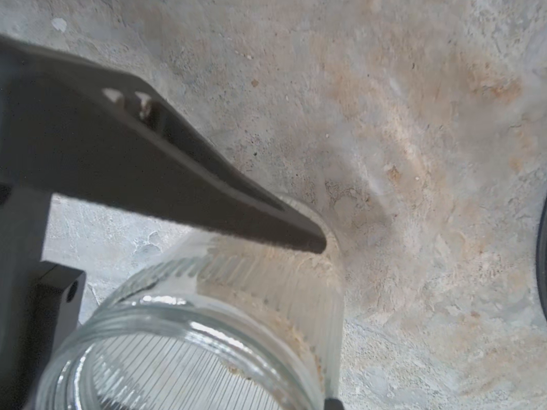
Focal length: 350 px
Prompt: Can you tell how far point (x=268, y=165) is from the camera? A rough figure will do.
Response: I'd say 21 centimeters.

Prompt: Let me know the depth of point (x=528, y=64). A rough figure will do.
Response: Depth: 15 centimeters.

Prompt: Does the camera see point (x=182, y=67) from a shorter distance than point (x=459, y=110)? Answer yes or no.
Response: no

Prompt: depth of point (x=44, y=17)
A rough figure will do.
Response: Maybe 22 centimeters.

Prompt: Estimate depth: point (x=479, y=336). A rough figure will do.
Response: Depth: 20 centimeters.

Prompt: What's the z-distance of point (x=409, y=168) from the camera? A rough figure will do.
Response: 18 centimeters, roughly.

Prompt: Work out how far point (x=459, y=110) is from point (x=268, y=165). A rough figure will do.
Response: Straight line: 11 centimeters.

